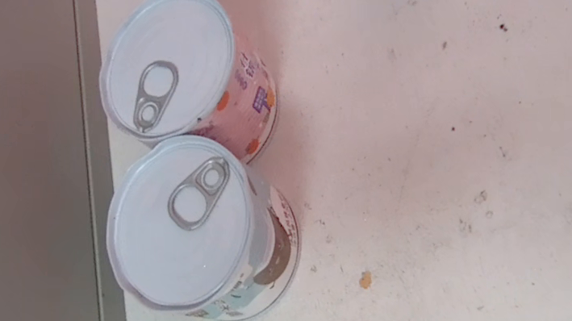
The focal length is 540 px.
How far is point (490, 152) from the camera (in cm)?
25.2
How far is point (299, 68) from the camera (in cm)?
30.3
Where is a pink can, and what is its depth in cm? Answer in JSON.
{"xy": [185, 78], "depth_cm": 25.8}
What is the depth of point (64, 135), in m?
0.317
